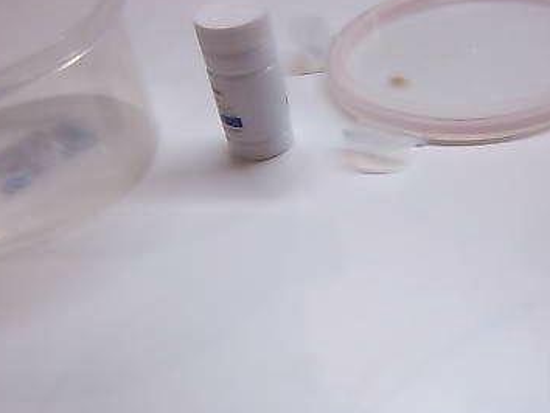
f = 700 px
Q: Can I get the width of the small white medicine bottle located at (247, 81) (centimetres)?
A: 3.2
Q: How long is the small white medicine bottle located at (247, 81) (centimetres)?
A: 6.7
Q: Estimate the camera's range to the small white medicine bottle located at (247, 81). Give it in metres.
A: 0.303
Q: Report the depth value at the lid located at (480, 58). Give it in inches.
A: 14.4
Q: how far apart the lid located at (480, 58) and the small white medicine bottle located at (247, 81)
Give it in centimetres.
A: 13.3
